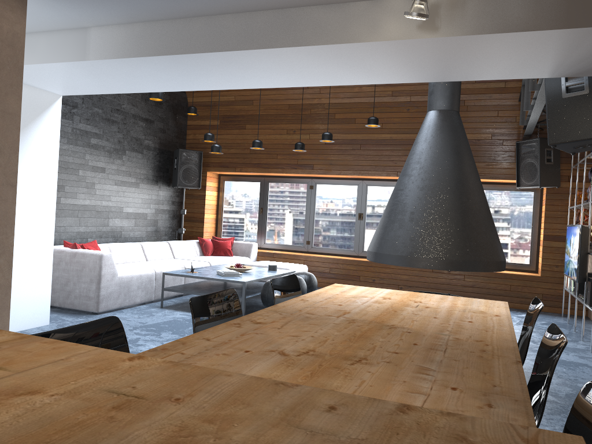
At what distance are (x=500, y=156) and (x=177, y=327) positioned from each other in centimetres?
553

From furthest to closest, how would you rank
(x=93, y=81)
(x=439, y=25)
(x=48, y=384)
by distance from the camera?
(x=93, y=81) > (x=439, y=25) > (x=48, y=384)

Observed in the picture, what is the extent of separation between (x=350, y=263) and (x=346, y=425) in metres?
8.11

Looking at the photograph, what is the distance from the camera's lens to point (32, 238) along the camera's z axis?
478 cm

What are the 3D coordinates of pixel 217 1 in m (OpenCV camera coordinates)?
(-0.48, -1.35, 3.14)

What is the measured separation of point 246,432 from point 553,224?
315 inches

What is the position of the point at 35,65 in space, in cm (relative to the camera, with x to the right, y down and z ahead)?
(-200, -120, 394)

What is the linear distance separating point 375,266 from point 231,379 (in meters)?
7.88

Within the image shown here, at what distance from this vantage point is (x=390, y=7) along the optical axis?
295cm

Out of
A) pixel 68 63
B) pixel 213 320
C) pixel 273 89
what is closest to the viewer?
pixel 213 320

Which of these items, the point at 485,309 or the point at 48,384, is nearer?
the point at 48,384

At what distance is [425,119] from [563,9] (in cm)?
195

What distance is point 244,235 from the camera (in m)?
9.97

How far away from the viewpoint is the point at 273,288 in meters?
3.00

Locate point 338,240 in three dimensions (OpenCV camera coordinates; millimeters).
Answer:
(771, 350, 9298)

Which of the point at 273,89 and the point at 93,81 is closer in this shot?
the point at 93,81

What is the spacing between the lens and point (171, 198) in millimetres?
9571

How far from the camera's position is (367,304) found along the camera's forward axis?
9.56 ft

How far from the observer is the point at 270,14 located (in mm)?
3223

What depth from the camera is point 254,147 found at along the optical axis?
7381mm

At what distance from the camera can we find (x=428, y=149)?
4.38 metres

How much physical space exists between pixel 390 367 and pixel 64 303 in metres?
5.01

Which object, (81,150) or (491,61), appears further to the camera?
(81,150)
